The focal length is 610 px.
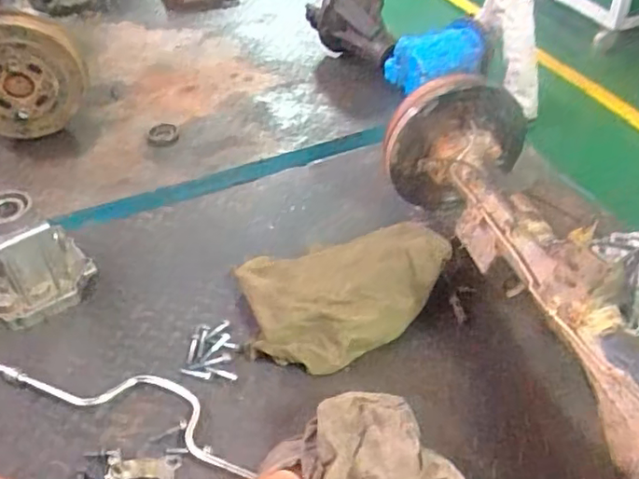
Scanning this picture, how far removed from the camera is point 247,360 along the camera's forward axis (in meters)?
0.836

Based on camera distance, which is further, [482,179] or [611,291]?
[482,179]

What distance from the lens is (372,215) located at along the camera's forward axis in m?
1.017

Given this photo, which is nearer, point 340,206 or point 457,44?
point 340,206

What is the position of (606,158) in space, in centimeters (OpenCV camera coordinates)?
(90.4, -25.4, 191.7)

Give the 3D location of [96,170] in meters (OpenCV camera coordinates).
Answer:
(-0.424, -0.132, 1.158)

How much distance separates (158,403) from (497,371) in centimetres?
44.6

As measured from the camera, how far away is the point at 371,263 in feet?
2.775

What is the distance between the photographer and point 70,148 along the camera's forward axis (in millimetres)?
1183

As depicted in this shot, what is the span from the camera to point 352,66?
1.306m

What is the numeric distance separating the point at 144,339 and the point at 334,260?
0.965 ft

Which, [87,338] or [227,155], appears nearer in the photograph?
[87,338]

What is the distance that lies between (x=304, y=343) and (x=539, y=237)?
1.074 feet

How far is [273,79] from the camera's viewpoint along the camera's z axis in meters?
1.329

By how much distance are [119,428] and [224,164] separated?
0.531 m

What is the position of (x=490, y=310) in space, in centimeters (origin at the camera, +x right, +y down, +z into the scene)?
(23.8, 10.0, 85.0)

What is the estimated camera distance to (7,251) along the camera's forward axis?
0.867m

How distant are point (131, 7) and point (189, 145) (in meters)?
0.684

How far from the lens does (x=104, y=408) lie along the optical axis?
2.586 feet

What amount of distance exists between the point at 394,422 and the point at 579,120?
1.573 metres

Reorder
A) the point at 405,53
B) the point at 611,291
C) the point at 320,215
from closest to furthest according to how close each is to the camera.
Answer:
the point at 611,291 → the point at 320,215 → the point at 405,53

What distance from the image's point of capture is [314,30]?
53.19 inches

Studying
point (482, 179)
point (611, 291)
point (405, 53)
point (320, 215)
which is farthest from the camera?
point (405, 53)
